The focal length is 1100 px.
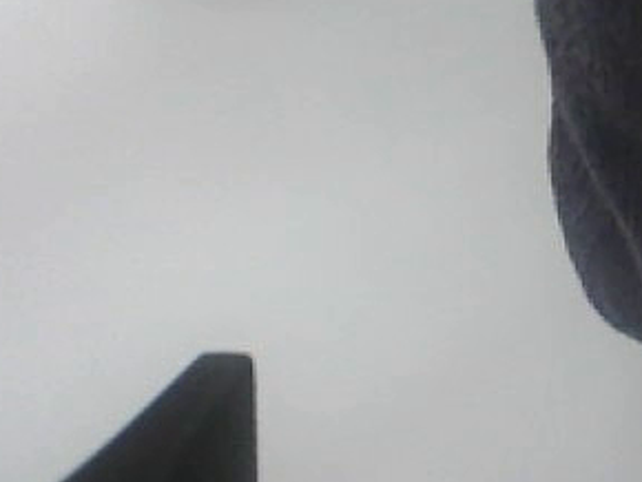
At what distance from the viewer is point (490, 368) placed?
23.5 cm

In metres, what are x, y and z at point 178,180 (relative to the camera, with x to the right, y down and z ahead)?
(-0.036, -0.016, 0.286)

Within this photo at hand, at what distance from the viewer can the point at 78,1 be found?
332mm

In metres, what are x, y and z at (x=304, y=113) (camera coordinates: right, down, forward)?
(-0.004, -0.032, 0.282)

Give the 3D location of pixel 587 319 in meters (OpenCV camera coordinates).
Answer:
(0.057, 0.017, 0.235)

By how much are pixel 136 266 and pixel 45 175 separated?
0.04m

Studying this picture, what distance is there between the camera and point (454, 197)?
0.843ft

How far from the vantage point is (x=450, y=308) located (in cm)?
24.4

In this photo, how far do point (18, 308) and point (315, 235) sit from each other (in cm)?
7.5

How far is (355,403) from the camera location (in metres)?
0.24

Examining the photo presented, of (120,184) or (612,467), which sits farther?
(120,184)

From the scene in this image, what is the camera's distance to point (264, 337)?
254 millimetres

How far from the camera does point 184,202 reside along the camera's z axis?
11.08 inches

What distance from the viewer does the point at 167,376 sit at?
0.26 m

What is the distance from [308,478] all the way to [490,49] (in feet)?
0.37

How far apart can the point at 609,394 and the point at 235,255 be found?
94mm

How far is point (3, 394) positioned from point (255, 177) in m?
0.07

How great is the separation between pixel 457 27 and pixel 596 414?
0.357 feet

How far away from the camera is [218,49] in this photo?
303 millimetres
